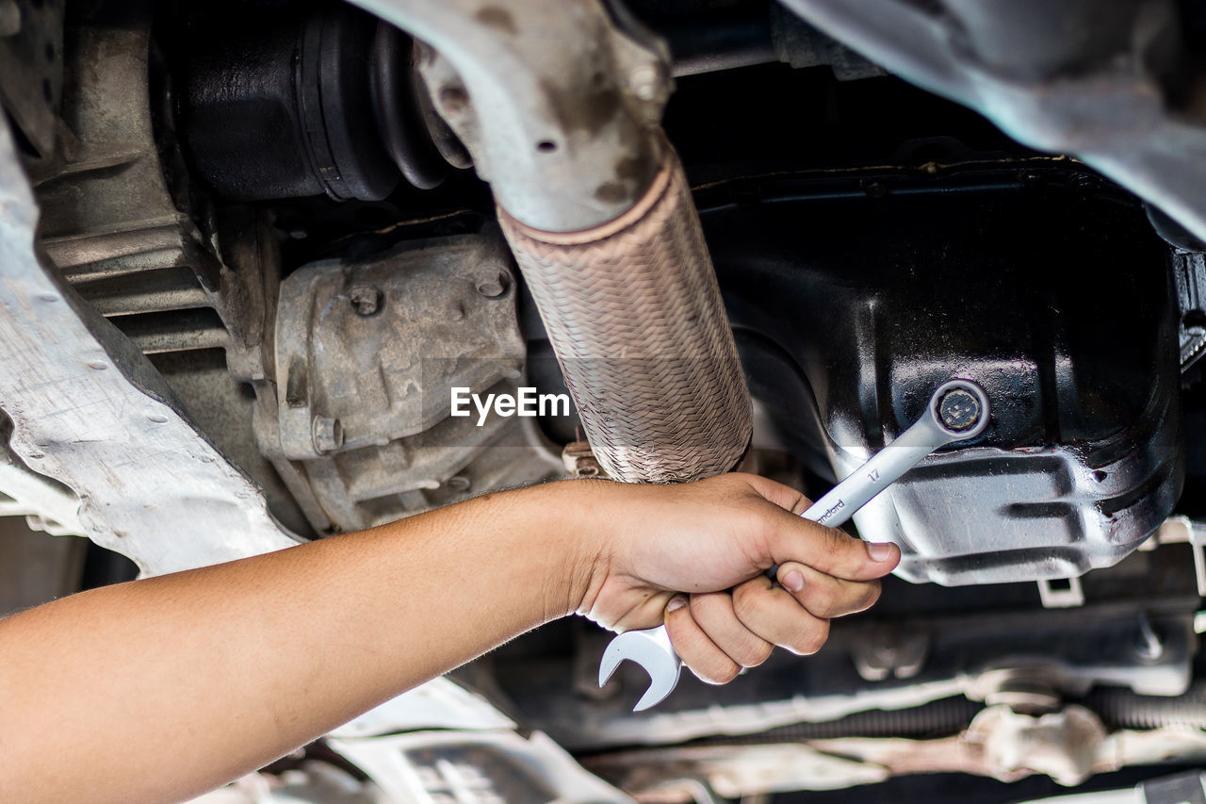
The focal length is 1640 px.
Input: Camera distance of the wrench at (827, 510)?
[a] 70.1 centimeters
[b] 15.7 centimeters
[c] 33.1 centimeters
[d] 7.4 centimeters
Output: [a]
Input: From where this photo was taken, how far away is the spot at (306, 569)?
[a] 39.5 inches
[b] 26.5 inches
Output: [b]
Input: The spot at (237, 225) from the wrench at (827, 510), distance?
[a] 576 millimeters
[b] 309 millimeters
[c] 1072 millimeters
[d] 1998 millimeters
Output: [b]
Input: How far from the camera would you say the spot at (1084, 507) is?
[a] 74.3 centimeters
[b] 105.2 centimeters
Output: [a]
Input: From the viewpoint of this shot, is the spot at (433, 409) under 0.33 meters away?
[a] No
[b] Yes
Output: [a]
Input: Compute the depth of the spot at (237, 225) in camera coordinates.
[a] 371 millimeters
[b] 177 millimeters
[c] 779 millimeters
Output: [c]
